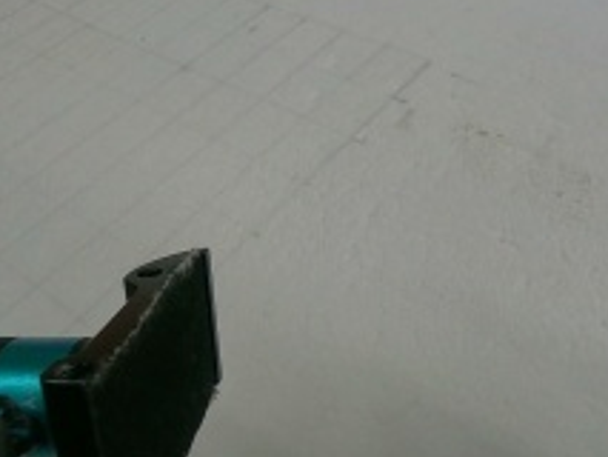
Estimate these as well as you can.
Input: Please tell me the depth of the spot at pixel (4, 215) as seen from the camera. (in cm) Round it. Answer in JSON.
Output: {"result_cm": 20}
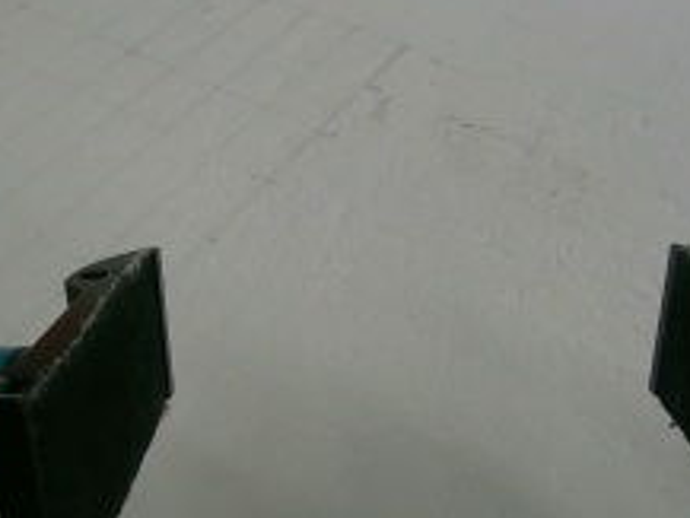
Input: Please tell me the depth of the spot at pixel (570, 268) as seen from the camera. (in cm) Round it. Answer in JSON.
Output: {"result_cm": 16}
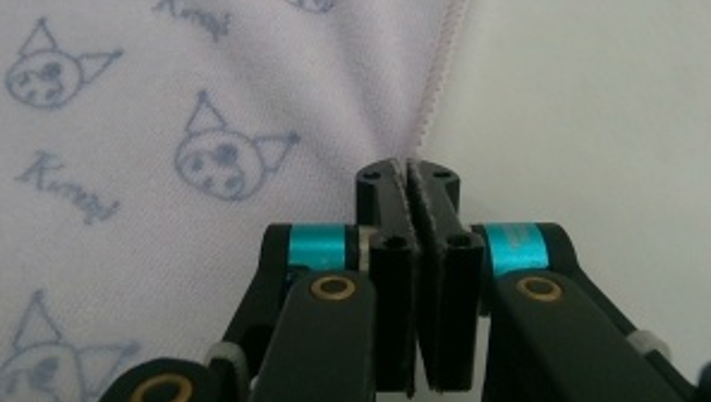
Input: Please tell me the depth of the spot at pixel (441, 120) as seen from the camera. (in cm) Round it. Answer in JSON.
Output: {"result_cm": 12}
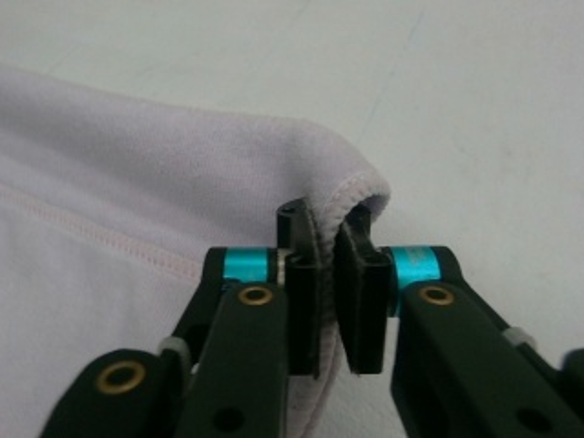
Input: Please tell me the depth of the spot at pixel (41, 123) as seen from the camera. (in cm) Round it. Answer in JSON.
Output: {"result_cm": 18}
